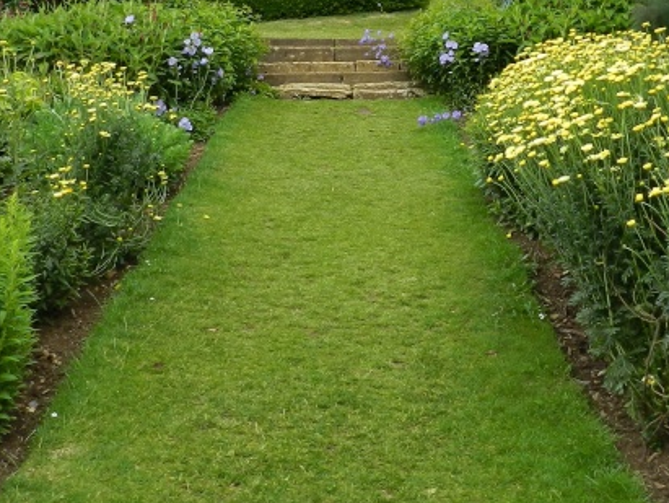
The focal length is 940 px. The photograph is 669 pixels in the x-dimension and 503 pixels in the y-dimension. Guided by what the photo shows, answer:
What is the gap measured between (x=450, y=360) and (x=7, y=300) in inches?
72.3

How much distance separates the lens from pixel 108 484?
331 cm

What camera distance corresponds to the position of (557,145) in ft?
14.1

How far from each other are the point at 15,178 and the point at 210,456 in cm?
176

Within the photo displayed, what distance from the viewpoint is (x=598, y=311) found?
3869 mm

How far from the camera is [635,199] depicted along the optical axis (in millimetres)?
3541

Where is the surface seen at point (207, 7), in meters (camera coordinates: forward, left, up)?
(9.80, 1.36, 2.61)

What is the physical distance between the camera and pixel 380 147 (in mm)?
7446

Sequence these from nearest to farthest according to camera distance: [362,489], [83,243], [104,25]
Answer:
[362,489] < [83,243] < [104,25]

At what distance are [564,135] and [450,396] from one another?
3.93 ft

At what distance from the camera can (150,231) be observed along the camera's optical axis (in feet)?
17.9

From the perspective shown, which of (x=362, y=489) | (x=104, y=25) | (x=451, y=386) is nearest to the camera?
(x=362, y=489)

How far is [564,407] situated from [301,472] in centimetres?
107

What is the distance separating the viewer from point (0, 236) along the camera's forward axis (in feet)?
11.1

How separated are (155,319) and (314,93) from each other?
5194mm

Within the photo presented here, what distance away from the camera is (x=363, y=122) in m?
8.22

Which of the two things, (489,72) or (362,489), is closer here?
(362,489)

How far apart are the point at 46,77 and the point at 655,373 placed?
4.45 meters

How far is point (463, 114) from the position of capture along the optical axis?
8053 millimetres

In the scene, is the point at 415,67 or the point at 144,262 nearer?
the point at 144,262

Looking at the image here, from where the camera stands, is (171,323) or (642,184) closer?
(642,184)

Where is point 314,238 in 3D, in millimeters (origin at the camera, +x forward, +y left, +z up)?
(5527, 114, 88)

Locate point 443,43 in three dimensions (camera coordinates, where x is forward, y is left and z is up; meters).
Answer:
(8.51, -1.01, 1.92)
